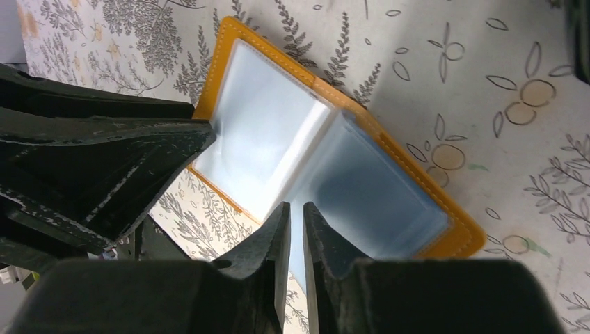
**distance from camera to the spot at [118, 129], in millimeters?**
134 mm

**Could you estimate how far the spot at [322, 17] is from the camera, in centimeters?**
14.1 cm

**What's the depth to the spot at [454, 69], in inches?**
4.5 in

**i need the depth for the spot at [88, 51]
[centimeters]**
29.3 cm

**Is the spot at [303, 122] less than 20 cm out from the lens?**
Yes

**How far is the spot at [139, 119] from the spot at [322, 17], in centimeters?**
10.1 cm

